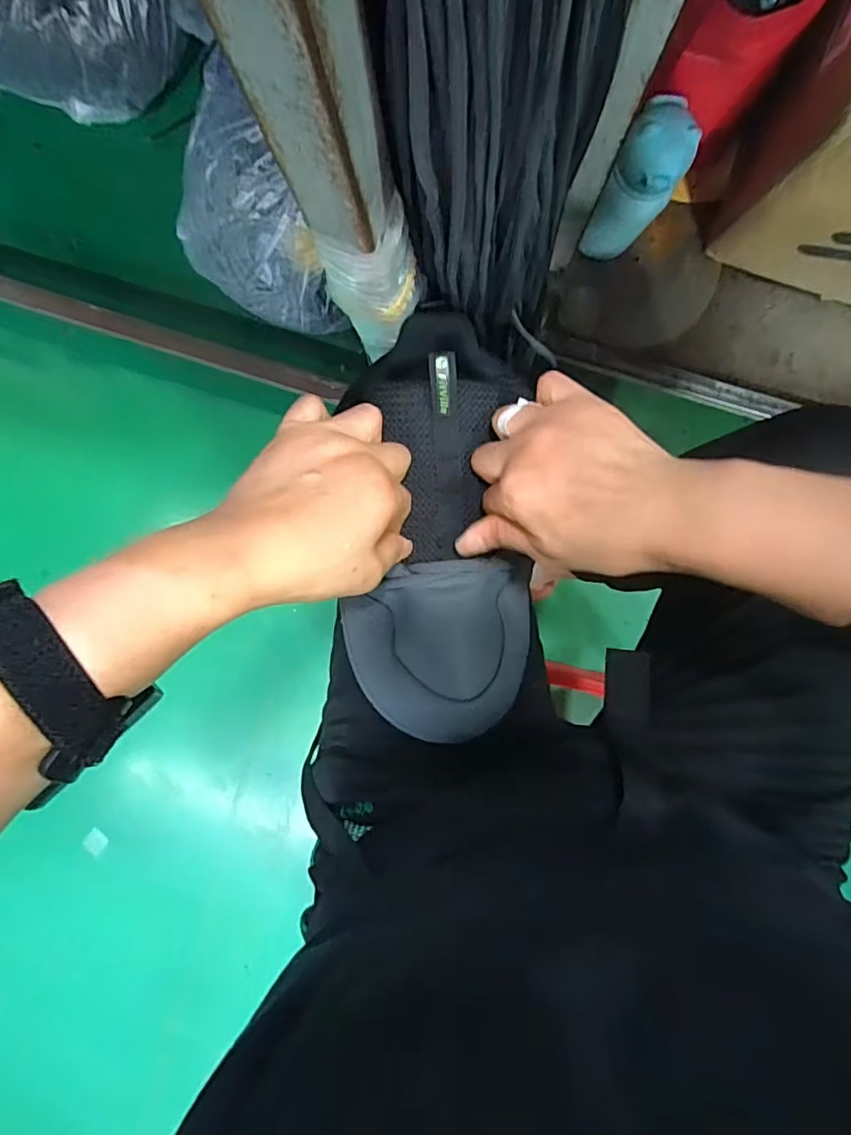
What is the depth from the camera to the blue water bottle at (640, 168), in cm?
56.3
